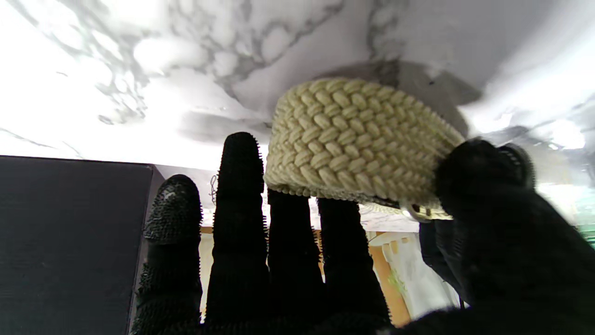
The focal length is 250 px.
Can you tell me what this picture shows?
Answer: Black, glove-like fingers are holding a cream braided band against a white marble-patterned surface, with a dark box-like object at the left.
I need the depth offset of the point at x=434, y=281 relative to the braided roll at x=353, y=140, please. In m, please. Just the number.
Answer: 1.126
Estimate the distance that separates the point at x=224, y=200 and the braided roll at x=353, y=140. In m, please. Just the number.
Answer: 0.057
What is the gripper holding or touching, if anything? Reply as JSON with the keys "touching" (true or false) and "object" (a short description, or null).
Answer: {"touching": true, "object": "cream woven band or roll with a braided texture"}
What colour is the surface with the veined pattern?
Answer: The veined surface is white with grey markings.
